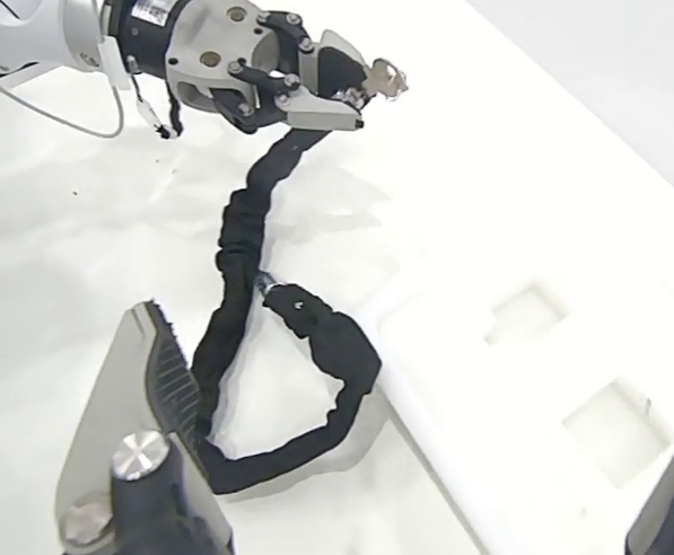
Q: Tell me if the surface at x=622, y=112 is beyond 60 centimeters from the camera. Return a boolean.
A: True
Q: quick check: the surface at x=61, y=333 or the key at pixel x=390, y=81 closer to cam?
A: The key at pixel x=390, y=81
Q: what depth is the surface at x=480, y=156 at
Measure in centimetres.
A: 46.4 centimeters
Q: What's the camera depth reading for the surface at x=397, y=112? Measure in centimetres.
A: 51.2 centimeters
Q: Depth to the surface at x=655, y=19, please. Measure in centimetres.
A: 139.6 centimeters
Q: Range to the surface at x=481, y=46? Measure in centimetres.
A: 53.8 centimeters
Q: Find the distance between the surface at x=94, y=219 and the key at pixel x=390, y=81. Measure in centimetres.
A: 31.3 centimeters
